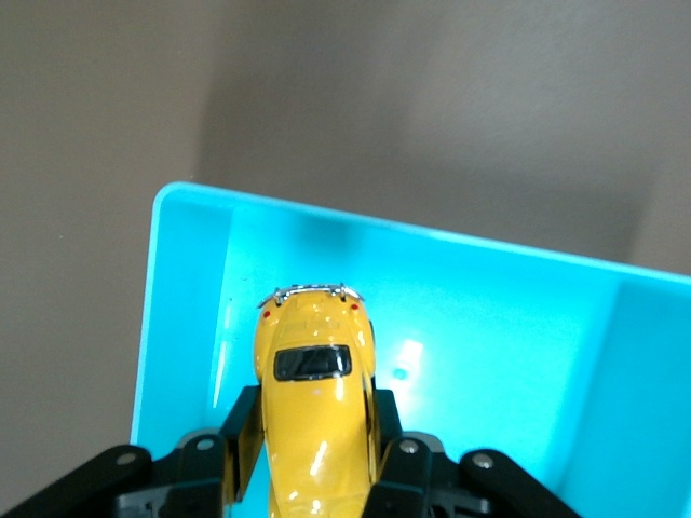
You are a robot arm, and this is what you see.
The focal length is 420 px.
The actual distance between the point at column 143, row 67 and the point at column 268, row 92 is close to four inches.
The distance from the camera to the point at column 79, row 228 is thirteen inches.
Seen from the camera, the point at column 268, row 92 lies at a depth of twelve inches.
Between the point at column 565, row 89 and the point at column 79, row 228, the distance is fifteen inches.
